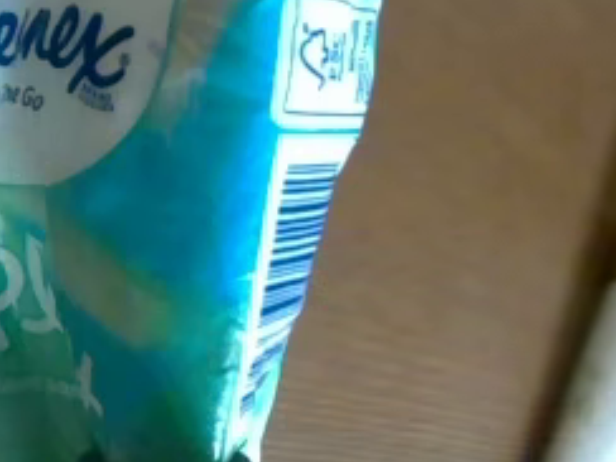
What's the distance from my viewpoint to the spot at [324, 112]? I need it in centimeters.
about 8.3cm

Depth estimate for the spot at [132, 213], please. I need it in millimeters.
about 77mm

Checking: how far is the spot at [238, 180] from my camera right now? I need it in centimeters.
about 7.5cm

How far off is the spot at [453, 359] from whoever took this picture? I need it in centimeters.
about 25.5cm

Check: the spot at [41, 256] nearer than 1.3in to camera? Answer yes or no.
no

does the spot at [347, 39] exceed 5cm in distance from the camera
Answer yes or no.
yes

